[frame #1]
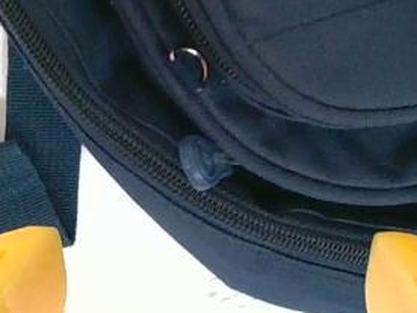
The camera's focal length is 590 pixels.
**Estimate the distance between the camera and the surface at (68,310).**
Approx. 210 millimetres.

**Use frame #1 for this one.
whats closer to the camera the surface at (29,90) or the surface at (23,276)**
The surface at (23,276).

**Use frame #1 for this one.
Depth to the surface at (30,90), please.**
Approx. 191 millimetres.

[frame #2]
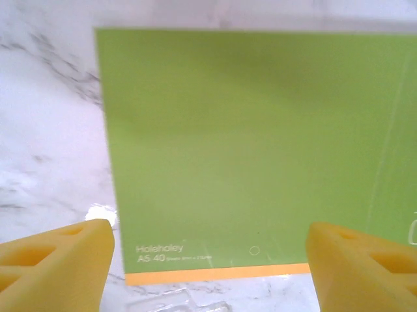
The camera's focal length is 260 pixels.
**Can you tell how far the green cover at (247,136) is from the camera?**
Approx. 142 millimetres.

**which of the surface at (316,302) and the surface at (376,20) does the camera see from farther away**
The surface at (316,302).

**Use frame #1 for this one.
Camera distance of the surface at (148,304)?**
Approx. 219 millimetres.

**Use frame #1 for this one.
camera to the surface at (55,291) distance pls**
Approx. 93 millimetres.

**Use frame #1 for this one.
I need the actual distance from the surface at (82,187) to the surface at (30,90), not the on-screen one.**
Approx. 38 millimetres.

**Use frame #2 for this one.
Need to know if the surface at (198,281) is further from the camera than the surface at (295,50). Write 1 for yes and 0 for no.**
1

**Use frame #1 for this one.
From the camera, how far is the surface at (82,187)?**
Approx. 206 millimetres.

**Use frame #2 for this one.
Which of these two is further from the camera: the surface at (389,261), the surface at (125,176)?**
The surface at (125,176).

